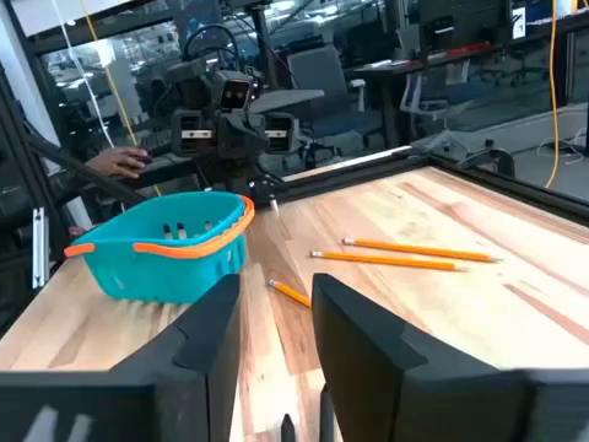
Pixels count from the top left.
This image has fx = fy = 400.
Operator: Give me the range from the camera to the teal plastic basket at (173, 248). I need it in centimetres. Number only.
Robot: 43.8
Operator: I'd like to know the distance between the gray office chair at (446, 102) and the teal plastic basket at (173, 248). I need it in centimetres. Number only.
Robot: 363.1
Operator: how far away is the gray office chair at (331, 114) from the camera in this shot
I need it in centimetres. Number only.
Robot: 328.0
